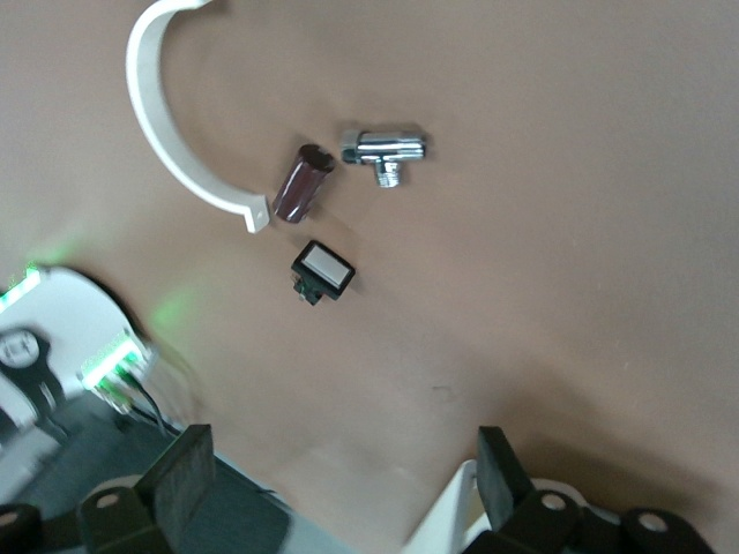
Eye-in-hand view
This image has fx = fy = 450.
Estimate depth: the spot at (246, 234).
Somewhere near 17.0 in.
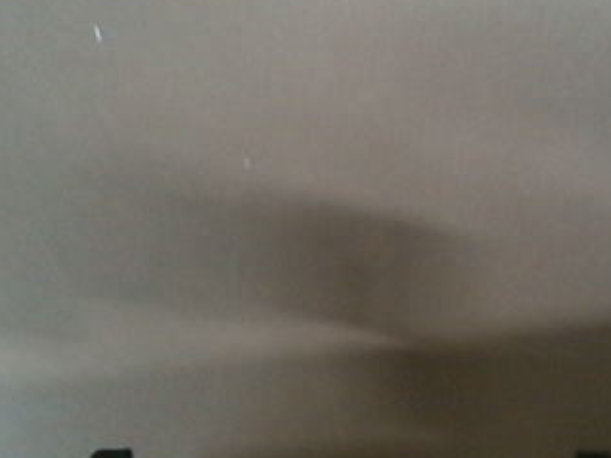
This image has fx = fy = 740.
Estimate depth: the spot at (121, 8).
Somewhere near 7.2 in.
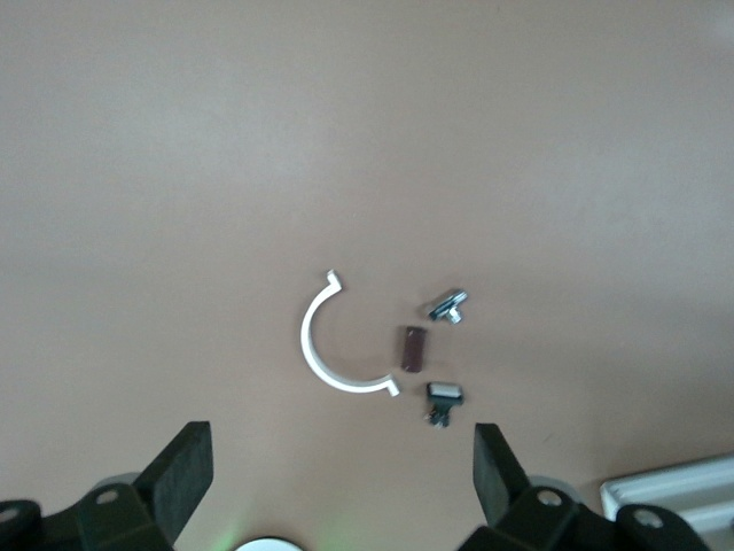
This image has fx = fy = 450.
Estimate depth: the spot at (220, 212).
Somewhere near 24.2 in.
